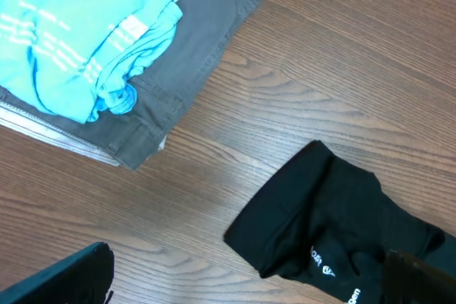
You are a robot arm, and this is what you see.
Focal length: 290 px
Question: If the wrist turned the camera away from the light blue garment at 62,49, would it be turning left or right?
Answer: right

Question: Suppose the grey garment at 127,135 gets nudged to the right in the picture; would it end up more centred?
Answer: yes

